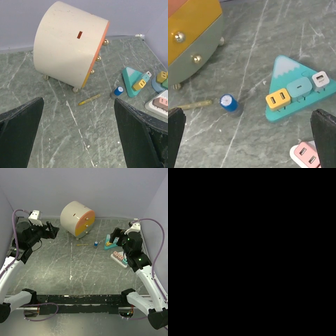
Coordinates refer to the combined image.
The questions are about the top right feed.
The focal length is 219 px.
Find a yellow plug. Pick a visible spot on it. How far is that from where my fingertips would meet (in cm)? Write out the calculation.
Where the fingertips would meet: at (250, 111), depth ≈ 14.9 cm
Yellow plug: at (278, 98), depth ≈ 37.9 cm
Ahead = object depth - fingertip depth = 37.9 - 14.9 = 23.0 cm
Right of the fingertips ≈ 4.3 cm
Down from the fingertips ≈ 0.4 cm
Straight-line distance = √(ahead² + right² + down²) = √(23.0² + 4.3² + 0.4²) = 23.4 cm
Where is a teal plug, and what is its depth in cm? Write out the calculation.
Pixel: (299, 89)
Opposite edges: (289, 94), (311, 83)
Size in the image = √((311 - 289)² + (94 - 83)²) = 25 px
True size ≈ 4.3 cm
Distance from the camera = focal length · true size / size in the image = 219 · 4.3 / 25 = 37.7 cm
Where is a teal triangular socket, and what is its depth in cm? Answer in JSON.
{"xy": [284, 68], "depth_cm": 43.8}
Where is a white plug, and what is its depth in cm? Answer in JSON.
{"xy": [320, 78], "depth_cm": 38.8}
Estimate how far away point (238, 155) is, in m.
0.431
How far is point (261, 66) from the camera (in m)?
0.505
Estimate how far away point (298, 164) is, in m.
0.377
